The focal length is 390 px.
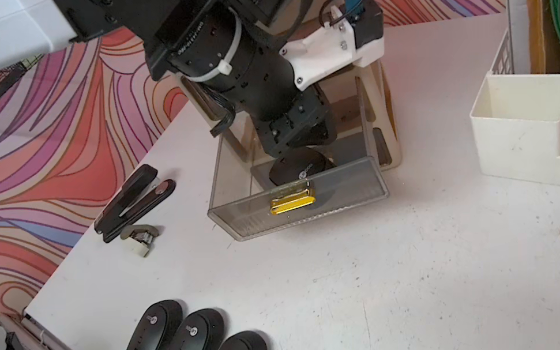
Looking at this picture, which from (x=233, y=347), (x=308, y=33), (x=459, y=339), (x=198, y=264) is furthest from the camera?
(x=198, y=264)

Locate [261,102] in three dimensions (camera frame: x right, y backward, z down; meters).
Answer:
(-0.014, -0.349, -0.059)

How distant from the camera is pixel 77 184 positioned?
0.84 metres

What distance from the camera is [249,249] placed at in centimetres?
56.5

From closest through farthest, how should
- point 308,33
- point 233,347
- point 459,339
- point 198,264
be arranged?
point 459,339, point 308,33, point 233,347, point 198,264

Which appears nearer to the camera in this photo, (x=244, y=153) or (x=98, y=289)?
(x=244, y=153)

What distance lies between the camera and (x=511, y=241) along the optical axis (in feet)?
1.28

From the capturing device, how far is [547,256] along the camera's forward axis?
1.193ft

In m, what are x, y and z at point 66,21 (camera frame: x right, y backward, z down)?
(-0.133, -0.266, -0.091)

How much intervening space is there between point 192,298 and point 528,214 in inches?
17.38

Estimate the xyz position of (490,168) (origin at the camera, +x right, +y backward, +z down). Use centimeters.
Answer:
(25.3, -43.9, -0.8)

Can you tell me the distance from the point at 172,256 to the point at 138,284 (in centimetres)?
6.3

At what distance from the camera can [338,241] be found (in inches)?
19.60

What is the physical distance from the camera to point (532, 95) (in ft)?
1.34

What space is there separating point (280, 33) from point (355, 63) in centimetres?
8.2

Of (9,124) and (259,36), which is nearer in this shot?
(259,36)

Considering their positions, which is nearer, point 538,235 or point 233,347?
point 538,235

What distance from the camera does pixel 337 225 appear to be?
0.52 m

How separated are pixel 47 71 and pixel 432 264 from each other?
76.1cm

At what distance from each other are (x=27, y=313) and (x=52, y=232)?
150mm

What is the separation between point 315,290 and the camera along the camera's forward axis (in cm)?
47.0

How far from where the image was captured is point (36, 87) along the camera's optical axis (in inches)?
30.63

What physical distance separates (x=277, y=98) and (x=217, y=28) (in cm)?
8.1
